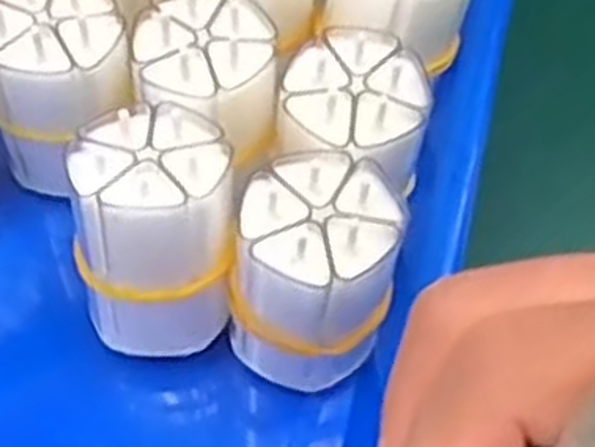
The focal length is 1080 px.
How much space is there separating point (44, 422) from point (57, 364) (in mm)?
21

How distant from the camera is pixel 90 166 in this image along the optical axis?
254 mm

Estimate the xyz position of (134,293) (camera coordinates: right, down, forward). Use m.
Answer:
(-0.040, 0.017, 0.266)

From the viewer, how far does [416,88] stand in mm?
278

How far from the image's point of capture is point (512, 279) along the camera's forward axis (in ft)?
0.62

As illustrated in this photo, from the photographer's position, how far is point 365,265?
0.826 ft

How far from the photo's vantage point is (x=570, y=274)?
0.19 metres

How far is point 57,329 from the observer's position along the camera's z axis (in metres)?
0.31

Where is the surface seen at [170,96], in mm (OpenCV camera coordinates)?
(-32, -32, 270)

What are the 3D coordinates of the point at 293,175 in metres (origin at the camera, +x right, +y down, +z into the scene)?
(-0.001, -0.011, 0.257)

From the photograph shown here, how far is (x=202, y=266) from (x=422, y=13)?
0.303 ft

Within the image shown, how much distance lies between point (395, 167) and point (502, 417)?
11.2 cm

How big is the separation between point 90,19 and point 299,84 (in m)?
0.06

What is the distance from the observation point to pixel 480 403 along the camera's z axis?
0.17 m

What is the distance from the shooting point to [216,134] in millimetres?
265

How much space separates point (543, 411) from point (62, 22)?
0.563 feet

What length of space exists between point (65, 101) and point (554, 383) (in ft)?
0.54

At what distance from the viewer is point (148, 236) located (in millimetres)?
252
